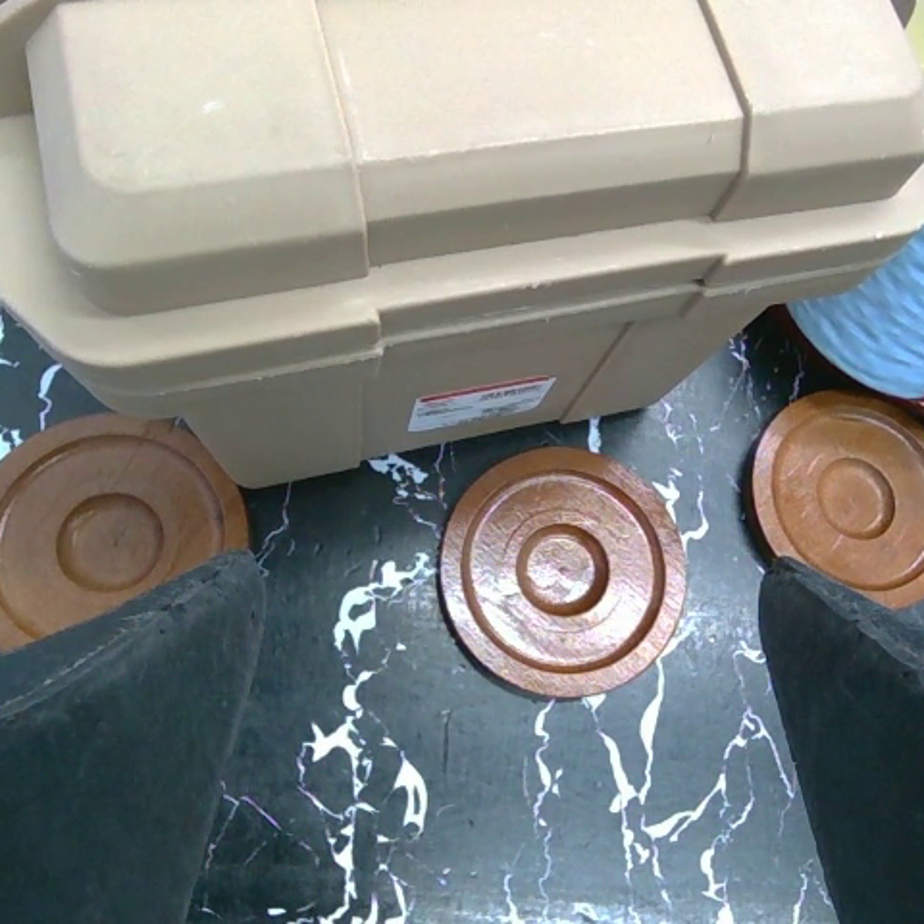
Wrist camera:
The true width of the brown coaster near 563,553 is 108 millimetres.
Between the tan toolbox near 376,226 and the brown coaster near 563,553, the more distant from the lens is the brown coaster.
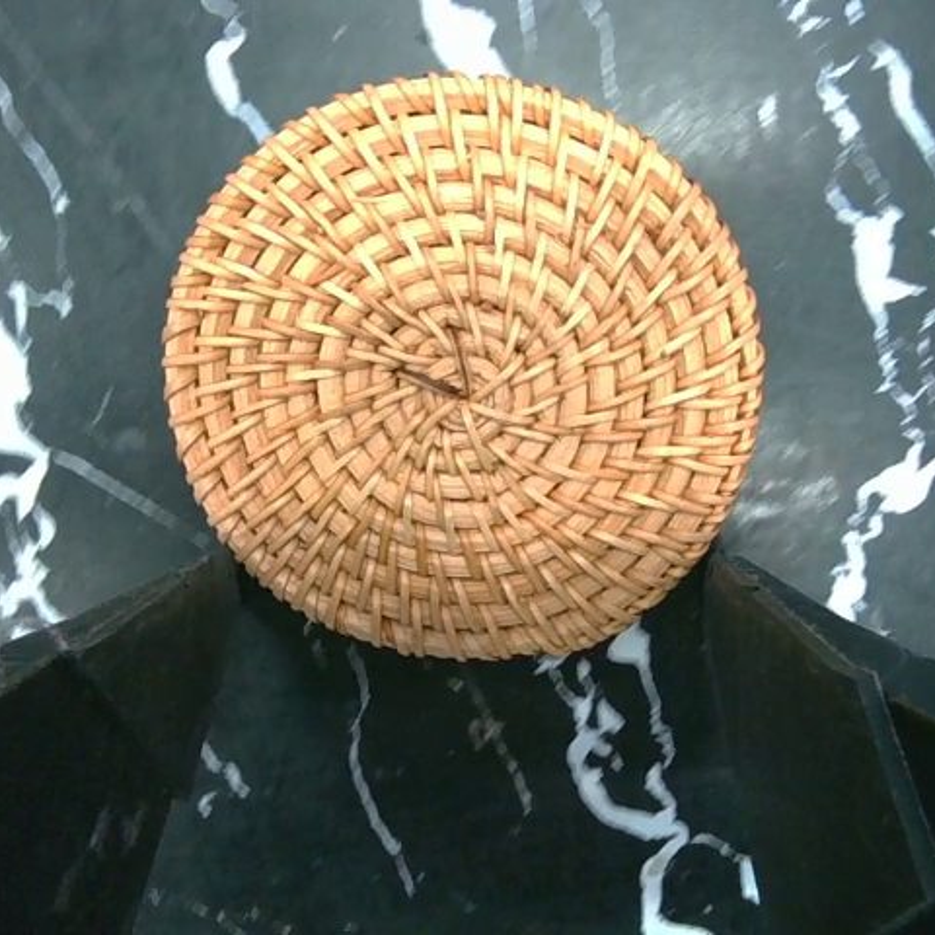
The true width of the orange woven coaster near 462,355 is 93 millimetres.
